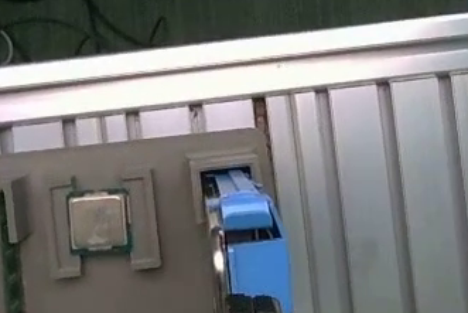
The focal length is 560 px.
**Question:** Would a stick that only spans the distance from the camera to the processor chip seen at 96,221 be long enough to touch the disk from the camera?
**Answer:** yes

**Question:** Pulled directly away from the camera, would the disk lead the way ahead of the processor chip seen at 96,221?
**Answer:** no

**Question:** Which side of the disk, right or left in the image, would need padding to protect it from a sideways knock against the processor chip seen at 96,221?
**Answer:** left

